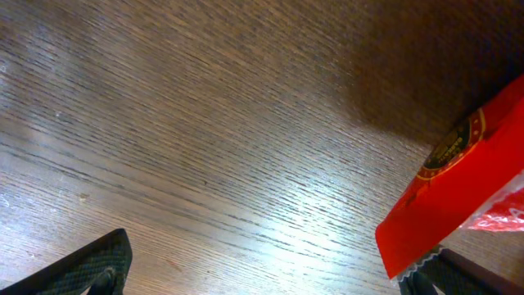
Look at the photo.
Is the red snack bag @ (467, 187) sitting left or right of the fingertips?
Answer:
right
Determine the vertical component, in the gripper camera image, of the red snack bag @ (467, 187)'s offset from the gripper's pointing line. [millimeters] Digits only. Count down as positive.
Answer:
-31
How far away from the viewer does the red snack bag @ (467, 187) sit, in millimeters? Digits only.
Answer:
73
